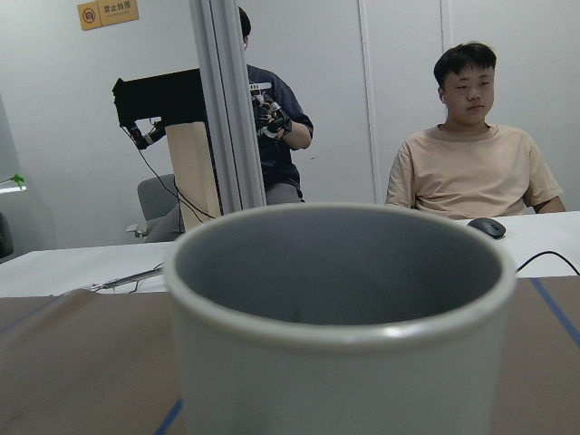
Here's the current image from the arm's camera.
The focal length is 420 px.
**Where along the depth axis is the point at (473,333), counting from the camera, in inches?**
I'd say 3.5 in.

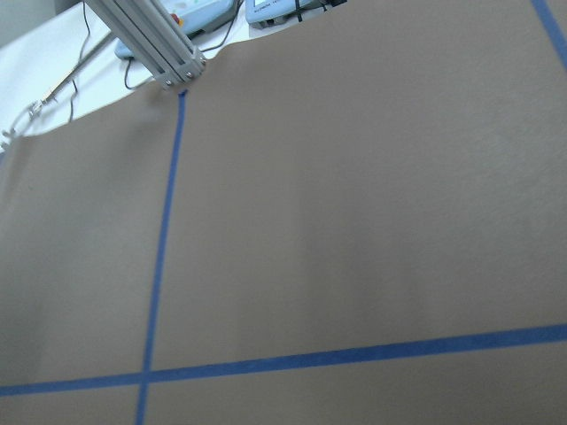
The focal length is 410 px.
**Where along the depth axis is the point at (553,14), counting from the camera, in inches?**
I'd say 13.6 in.

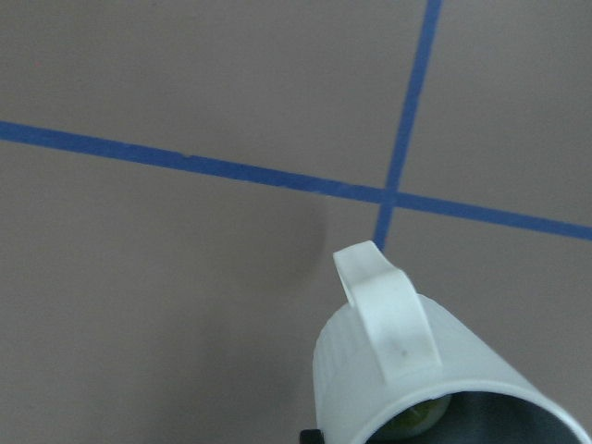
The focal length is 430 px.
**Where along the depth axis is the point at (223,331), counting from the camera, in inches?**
I'd say 10.5 in.

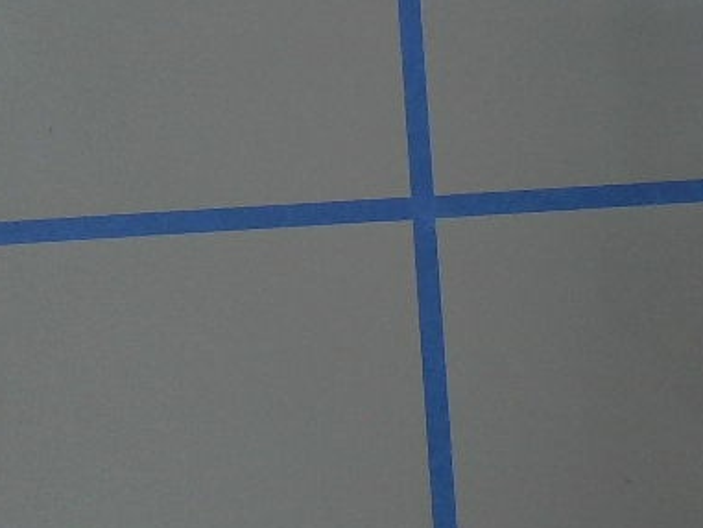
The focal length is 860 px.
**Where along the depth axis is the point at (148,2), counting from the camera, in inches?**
I'd say 14.6 in.

